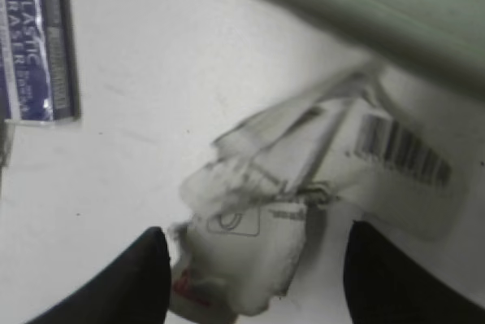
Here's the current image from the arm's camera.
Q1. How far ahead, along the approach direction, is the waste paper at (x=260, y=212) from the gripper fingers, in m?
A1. 0.009

